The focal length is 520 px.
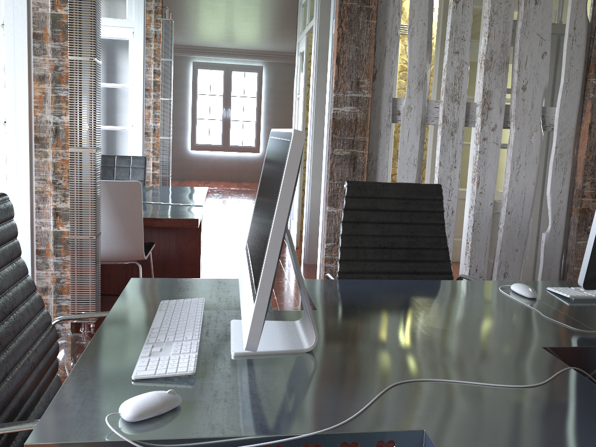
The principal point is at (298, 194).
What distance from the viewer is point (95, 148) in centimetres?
238

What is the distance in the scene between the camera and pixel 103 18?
203 inches

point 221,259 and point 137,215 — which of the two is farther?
point 221,259

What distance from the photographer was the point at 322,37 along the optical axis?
179 inches

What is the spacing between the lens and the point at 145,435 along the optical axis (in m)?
0.80

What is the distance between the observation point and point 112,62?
556cm

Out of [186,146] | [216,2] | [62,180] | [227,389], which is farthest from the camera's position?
[186,146]

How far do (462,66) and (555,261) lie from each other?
1110mm

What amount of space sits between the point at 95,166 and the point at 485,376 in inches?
73.6

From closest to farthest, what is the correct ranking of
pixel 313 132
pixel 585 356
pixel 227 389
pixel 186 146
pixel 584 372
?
pixel 227 389 → pixel 584 372 → pixel 585 356 → pixel 313 132 → pixel 186 146

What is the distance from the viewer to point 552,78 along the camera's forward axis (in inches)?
162

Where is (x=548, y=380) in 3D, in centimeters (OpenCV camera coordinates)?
(51, 38, 105)

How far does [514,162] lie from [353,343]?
5.66 ft

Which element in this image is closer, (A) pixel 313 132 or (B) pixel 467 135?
(A) pixel 313 132

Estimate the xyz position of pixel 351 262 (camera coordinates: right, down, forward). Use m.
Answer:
(0.21, 0.27, 2.07)

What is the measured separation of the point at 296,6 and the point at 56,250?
19.5 feet

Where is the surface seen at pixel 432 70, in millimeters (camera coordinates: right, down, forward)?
(1573, -1454, 6017)

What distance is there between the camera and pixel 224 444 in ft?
2.65

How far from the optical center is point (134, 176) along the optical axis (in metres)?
4.82

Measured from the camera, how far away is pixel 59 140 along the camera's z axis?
2294 millimetres

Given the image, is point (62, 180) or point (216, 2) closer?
point (62, 180)

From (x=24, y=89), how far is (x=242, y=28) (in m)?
7.35

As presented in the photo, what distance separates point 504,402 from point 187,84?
37.6 feet
